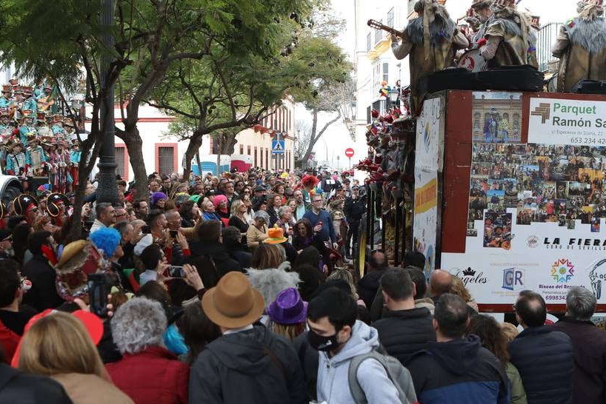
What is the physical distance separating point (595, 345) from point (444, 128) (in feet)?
8.29

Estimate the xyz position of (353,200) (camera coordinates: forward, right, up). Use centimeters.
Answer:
(1524, 92, 3)

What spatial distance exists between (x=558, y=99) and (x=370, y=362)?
4320 millimetres

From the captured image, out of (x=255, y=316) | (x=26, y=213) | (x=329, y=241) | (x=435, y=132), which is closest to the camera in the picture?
(x=255, y=316)

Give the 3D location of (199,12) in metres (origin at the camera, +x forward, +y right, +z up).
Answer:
(12.99, -1.62, 2.97)

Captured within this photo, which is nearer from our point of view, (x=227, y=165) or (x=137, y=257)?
(x=137, y=257)

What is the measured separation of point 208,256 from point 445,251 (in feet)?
7.40

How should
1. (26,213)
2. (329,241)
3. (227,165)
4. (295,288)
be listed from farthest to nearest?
1. (227,165)
2. (329,241)
3. (26,213)
4. (295,288)

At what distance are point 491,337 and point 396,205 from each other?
4680 millimetres

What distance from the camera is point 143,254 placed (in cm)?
675

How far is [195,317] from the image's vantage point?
4.32 m

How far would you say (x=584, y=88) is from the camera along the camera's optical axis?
776 centimetres

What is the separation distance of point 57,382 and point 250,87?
20817mm

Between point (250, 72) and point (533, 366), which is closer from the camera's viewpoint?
point (533, 366)

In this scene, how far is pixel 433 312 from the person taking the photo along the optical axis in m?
5.03

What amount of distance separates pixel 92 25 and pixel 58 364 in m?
6.04

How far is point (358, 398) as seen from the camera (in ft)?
12.5

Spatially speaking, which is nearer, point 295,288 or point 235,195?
point 295,288

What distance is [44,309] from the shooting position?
6.44 meters

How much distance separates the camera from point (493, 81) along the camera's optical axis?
7.42m

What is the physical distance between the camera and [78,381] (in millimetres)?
3054

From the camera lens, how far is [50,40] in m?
8.22

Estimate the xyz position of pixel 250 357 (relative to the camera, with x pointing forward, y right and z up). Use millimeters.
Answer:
(3903, -249, -733)
